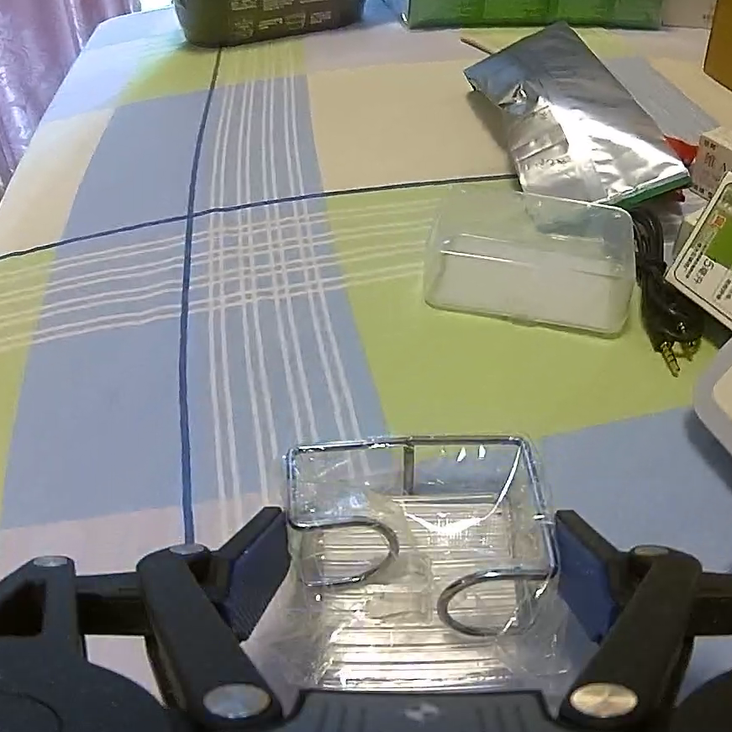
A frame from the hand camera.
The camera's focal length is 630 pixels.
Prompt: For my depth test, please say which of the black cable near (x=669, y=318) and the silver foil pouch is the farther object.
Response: The silver foil pouch.

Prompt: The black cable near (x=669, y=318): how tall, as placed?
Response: About 0.7 inches.

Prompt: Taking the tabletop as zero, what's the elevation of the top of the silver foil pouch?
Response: About 1.9 inches.

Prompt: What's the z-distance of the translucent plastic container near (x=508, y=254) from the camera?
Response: About 11.2 inches.

